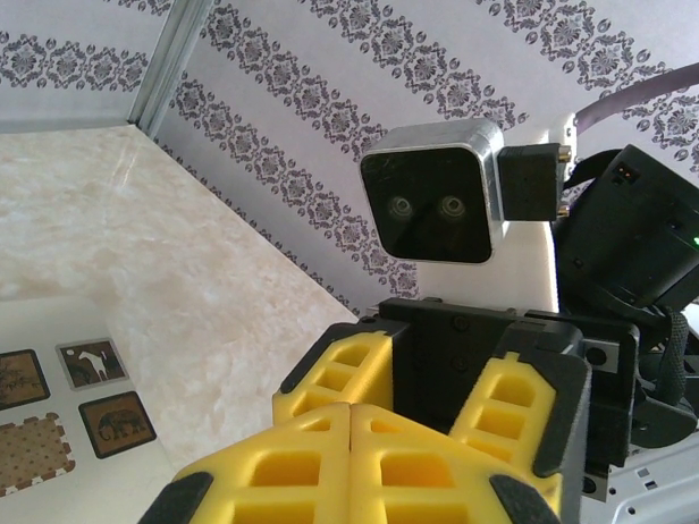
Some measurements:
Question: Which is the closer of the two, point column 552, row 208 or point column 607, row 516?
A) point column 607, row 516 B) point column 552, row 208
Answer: B)

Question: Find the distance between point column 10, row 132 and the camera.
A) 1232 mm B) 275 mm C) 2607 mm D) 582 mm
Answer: D)

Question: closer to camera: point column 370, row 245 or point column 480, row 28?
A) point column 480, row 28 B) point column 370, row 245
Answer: A)

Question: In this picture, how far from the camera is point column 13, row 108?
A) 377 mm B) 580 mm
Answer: B)

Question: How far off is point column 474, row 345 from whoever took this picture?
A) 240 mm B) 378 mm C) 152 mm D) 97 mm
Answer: C)

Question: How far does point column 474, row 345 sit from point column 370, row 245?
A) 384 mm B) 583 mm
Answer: B)

